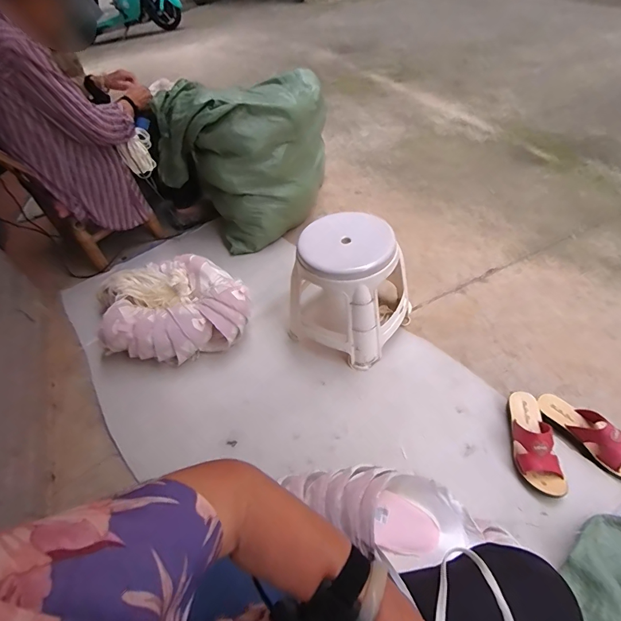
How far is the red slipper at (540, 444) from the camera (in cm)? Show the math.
Edge pixels: (517, 391), (547, 495)
Physical span across the view ≈ 24.1 cm
Span in pixels = √((547 − 517)² + (495 − 391)²) = 108 px
Focal length ≈ 390 px
Depth = focal length × physical span ÷ span in pixels = 390 × 24.1 ÷ 108 = 87.0 cm
